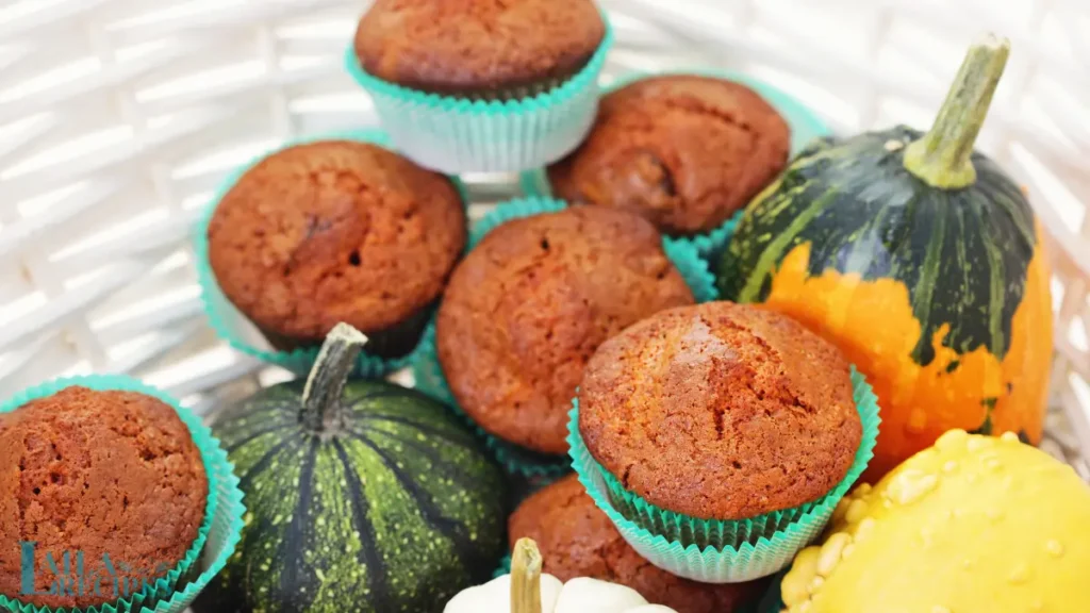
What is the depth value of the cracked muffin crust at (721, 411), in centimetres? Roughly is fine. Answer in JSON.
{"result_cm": 34}
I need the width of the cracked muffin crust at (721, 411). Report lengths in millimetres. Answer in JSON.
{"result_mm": 65}
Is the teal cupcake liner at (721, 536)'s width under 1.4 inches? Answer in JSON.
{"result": false}
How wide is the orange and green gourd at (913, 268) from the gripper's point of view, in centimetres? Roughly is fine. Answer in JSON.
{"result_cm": 8}
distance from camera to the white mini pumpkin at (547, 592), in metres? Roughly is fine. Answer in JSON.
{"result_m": 0.35}
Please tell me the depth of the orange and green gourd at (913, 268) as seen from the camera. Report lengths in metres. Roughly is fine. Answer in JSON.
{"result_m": 0.37}
